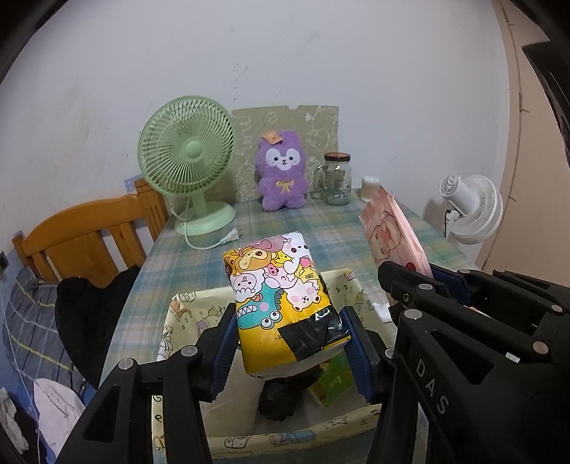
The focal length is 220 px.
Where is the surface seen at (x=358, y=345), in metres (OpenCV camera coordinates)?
(0.029, 0.044, 0.077)

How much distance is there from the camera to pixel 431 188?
79.0cm

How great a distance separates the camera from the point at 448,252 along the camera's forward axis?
0.398 metres

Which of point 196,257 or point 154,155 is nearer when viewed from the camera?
point 154,155

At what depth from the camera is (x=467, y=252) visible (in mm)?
1038

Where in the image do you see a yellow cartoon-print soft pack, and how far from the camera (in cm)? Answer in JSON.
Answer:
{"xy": [283, 298], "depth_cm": 10.4}

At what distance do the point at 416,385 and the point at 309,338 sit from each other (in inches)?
2.05

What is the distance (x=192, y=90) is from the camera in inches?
19.52

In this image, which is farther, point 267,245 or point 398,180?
point 398,180

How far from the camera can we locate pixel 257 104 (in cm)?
55.7

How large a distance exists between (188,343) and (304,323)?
0.165 metres

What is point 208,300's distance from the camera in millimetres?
214

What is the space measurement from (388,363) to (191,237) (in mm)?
520

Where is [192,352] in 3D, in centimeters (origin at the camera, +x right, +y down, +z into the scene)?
(-3.5, 4.4, 6.9)

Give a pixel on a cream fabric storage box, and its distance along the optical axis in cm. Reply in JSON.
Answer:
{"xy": [272, 435], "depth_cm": 9.6}

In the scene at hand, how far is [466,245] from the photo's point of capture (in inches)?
39.83

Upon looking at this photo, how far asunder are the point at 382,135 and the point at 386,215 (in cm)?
66.3

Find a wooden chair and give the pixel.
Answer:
(90,236)

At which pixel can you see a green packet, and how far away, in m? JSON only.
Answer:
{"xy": [332, 380], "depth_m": 0.176}

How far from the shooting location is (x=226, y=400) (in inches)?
5.57

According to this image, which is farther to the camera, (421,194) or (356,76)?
(421,194)

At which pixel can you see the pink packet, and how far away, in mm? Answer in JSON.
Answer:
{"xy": [392, 233], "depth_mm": 129}
